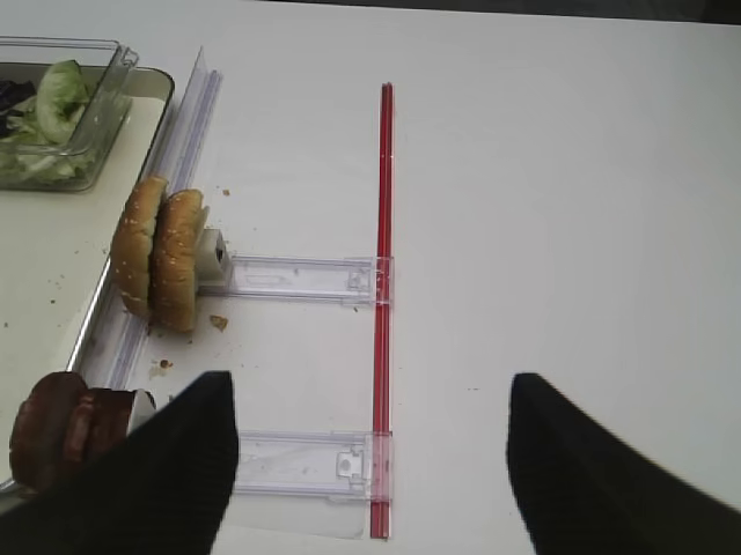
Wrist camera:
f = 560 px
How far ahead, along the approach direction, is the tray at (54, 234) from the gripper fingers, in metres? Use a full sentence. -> Only counting the approach direction, the tray at (54, 234) is forward of the fingertip plane by 0.300 m.
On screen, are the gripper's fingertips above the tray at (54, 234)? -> No.
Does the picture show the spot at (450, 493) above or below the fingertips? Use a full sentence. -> The spot at (450, 493) appears below the fingertips in the picture.
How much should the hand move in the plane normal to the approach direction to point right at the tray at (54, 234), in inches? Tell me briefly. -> Move 9.2 in left and 2.5 in down.
